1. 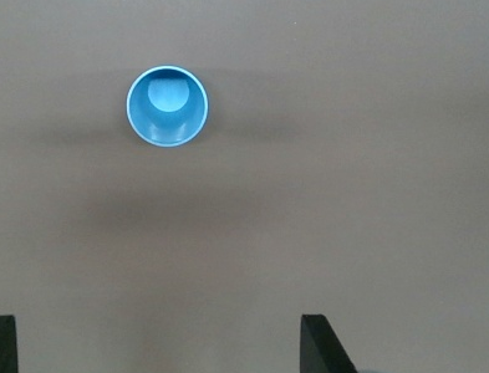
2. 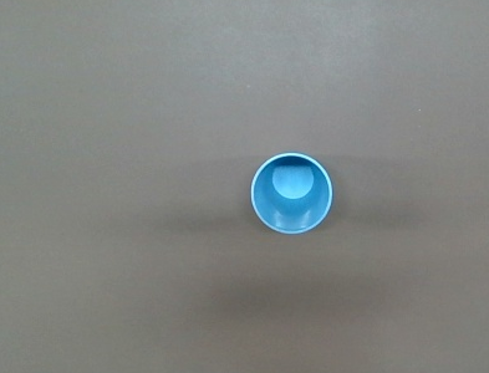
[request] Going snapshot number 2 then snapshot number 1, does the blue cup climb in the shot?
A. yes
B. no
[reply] A. yes
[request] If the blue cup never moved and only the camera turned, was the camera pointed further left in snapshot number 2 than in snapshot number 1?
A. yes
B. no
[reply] A. yes
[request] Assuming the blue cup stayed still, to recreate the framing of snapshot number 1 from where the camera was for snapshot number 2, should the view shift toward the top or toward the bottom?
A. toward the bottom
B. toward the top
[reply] A. toward the bottom
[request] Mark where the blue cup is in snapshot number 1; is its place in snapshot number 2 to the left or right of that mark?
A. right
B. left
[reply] A. right
